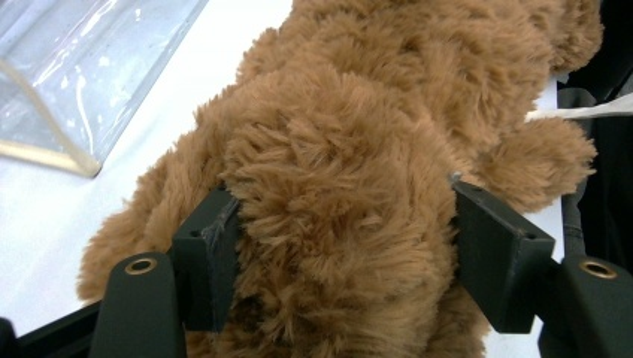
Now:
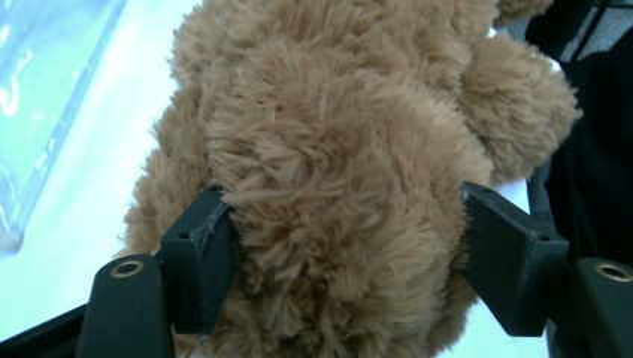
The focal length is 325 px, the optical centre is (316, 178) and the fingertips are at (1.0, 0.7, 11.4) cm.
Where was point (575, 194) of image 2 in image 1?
[608, 216]
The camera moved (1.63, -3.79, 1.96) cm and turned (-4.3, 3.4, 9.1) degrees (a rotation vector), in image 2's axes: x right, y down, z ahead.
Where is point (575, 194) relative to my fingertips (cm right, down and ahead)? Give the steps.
Match in image 1: (608, 216)
Lens distortion: small
With the camera's turn undone = (608, 216) rotated by (4.3, -3.4, -9.1) degrees = (575, 148)
Parallax in y = 148 - 194 = -46 px
Pixels from centre = 148 - 178 = -30 px
Depth = (focal length * move down - pixels from centre * move ahead) / parallax = (325 * (-3.79) - (-30) * 1.96) / (-46) = (-1231.75 - (-58.8)) / (-46) = -1172.95 / (-46) = 25.5 cm
Right of the camera ~ 20.6 cm
Down from the camera ~ 1.2 cm
Offset = (right, down, depth) - fingertips = (20.6, 1.2, 25.5) - (1.0, 0.7, 11.4) = (19.6, 0.5, 14.1) cm
Between the fingers? no
